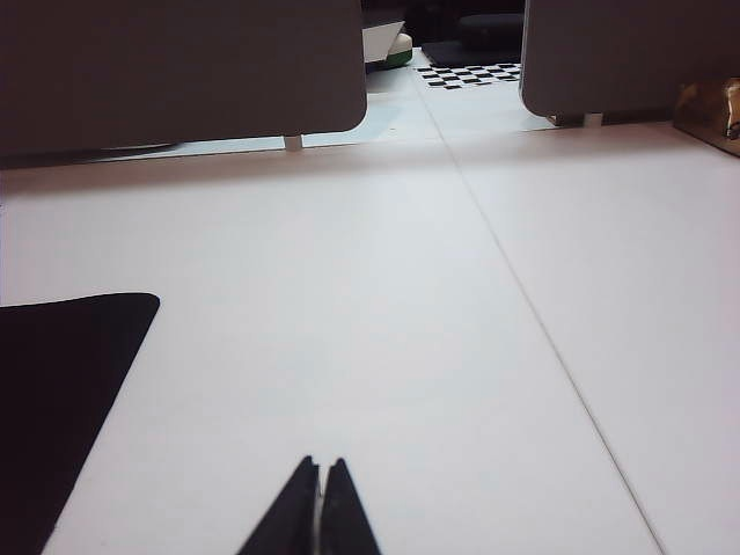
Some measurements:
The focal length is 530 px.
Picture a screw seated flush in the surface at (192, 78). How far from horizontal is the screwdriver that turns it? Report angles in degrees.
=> 5°
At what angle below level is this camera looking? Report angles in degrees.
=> 32°
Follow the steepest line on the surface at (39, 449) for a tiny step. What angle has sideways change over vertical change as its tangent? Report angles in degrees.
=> 90°
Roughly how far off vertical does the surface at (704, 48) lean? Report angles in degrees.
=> 5°
